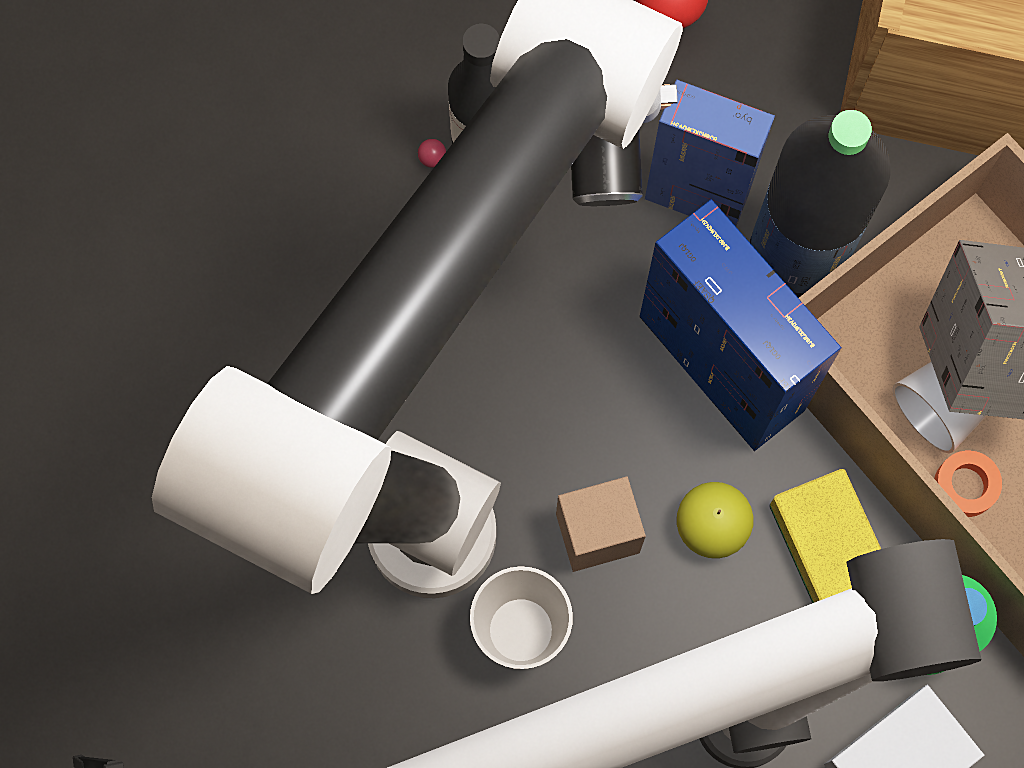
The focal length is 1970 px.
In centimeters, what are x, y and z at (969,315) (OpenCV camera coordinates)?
(36.9, -5.5, 158.6)

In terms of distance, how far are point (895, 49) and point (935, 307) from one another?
8.60 inches

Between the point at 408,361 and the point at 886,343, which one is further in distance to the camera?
the point at 886,343

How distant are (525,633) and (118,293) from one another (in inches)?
18.84

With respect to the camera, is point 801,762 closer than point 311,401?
No

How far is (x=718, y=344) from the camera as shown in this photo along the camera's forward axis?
1610mm

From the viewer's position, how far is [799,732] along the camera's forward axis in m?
1.501

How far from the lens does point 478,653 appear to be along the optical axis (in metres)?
1.692

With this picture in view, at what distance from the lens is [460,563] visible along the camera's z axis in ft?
5.198

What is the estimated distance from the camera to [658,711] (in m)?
1.093

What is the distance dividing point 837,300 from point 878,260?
55mm

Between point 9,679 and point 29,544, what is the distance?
11.8 cm

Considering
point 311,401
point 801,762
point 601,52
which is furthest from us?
point 801,762

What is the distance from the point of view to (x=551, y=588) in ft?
5.383

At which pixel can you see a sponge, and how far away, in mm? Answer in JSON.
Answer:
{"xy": [824, 531], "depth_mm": 1682}

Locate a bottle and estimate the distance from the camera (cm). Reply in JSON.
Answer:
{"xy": [821, 198], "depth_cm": 153.6}

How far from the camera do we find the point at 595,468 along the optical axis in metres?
1.734

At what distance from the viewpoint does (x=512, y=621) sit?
5.560 feet

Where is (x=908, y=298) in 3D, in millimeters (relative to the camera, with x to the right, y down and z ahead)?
(357, -77, 1771)
